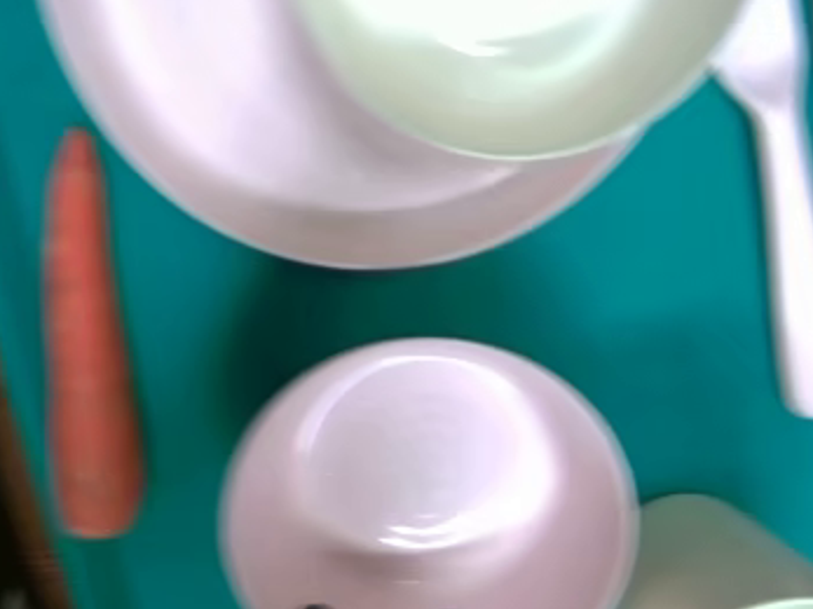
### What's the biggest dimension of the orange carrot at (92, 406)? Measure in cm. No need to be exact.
around 13 centimetres

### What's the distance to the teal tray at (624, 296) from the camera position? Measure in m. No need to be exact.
around 0.25 metres

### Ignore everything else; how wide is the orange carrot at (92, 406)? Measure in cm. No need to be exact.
around 2 centimetres

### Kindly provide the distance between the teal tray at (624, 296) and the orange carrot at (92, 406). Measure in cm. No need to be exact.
around 17 centimetres

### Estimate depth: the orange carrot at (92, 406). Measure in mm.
around 241 millimetres

